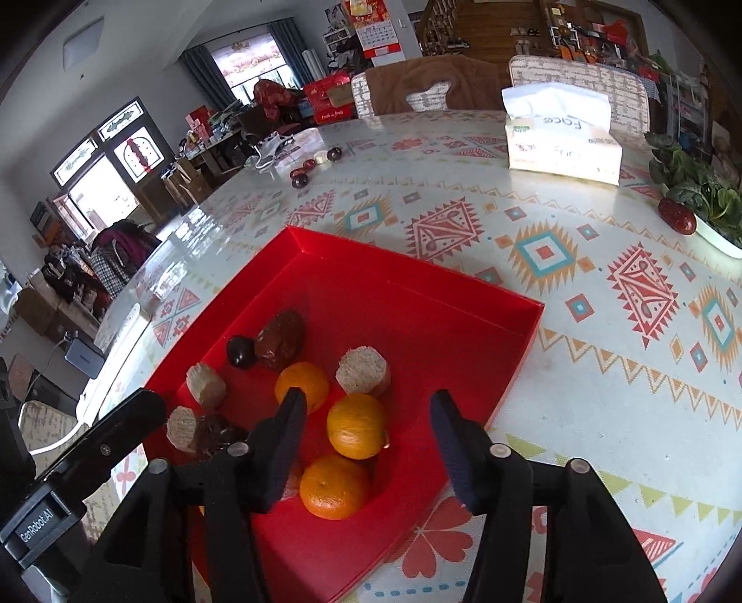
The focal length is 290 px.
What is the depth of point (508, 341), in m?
0.16
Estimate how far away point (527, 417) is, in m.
0.13
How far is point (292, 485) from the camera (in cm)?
13.7
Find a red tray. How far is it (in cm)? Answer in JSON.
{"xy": [418, 283], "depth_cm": 19.2}
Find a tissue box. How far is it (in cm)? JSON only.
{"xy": [561, 139], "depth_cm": 20.1}
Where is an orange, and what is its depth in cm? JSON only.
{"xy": [356, 432], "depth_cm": 12.9}
